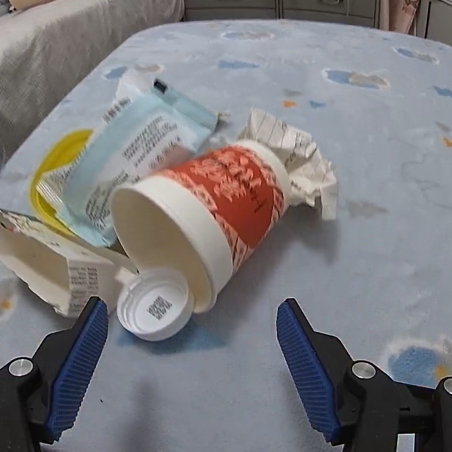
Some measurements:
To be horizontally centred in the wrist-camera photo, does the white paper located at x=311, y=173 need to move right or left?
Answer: Left.
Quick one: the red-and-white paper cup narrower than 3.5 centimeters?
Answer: No.
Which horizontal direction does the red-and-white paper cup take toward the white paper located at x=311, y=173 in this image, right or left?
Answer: Right.
